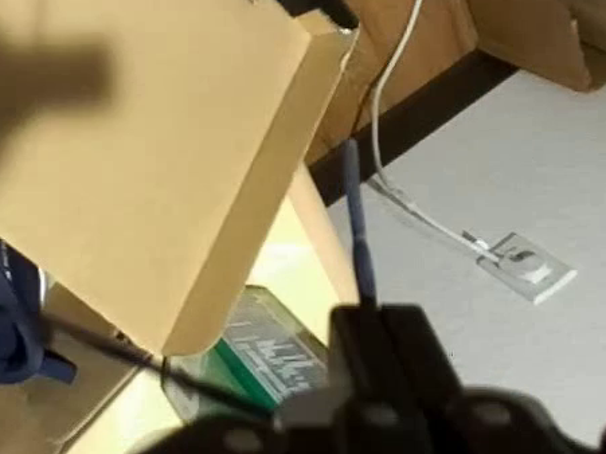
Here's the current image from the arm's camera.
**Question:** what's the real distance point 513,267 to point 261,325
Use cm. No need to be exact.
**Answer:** About 88 cm, straight-line.

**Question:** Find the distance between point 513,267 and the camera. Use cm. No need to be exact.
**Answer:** Estimated at 144 cm.

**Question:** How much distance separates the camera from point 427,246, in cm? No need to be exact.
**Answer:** Somewhere near 155 cm.

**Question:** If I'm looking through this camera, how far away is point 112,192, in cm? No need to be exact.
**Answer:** I'd estimate 52 cm.

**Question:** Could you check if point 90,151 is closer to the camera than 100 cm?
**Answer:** yes

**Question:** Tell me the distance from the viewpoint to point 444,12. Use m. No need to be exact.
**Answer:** About 1.78 m.

